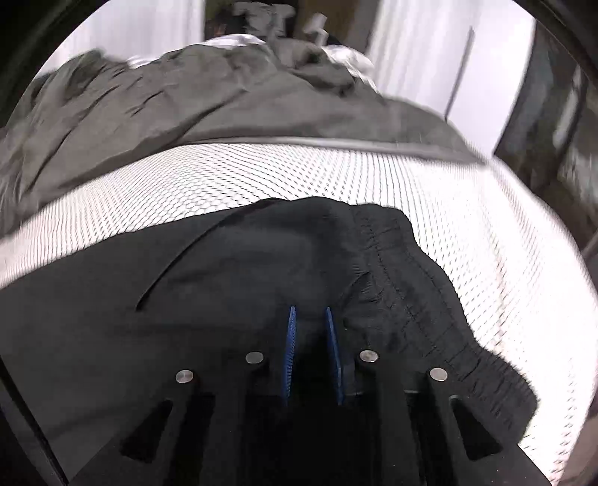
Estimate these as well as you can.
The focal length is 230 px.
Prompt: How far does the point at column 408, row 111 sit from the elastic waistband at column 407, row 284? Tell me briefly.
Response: The distance is about 377 millimetres.

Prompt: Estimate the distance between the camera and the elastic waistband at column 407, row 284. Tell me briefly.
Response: Looks like 136 millimetres.

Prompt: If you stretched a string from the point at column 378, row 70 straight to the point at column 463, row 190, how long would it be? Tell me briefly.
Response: 1493 millimetres or so.

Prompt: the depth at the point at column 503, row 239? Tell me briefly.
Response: 204 millimetres, roughly.

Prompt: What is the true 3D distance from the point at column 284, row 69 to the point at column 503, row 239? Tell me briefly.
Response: My estimate is 482 millimetres.

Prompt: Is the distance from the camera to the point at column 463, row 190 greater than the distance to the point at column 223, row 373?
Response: Yep.

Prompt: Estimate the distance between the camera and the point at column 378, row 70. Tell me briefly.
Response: 1139 millimetres or so.

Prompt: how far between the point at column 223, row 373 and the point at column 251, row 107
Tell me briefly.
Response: About 370 millimetres apart.

